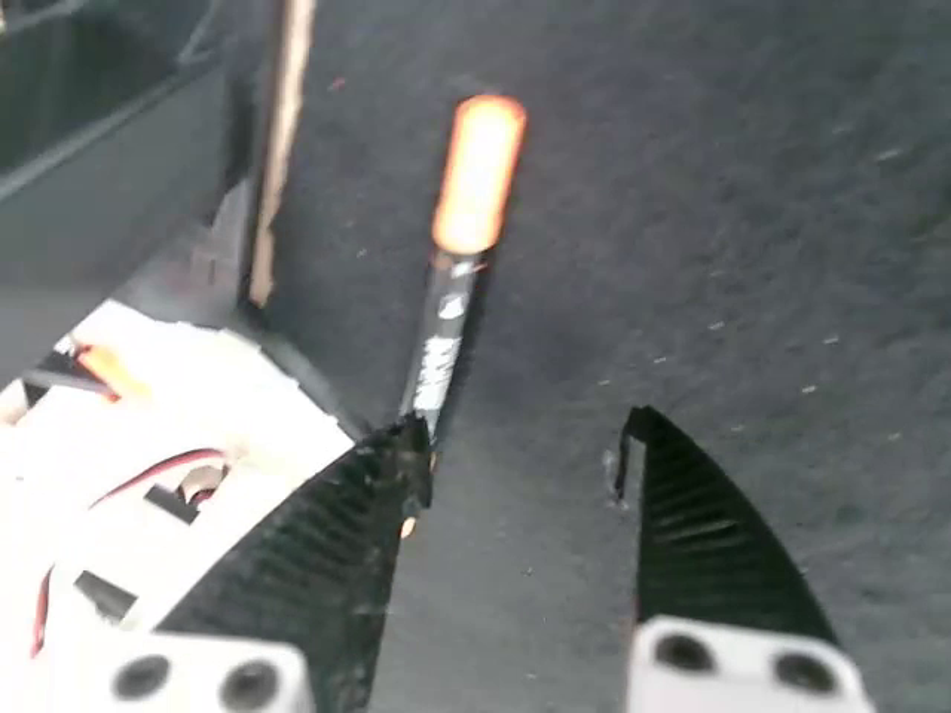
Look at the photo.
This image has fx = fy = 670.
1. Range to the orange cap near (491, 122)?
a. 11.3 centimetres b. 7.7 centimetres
a
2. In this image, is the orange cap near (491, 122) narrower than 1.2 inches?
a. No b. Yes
b
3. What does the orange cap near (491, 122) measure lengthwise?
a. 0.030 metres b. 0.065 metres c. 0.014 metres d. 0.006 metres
a
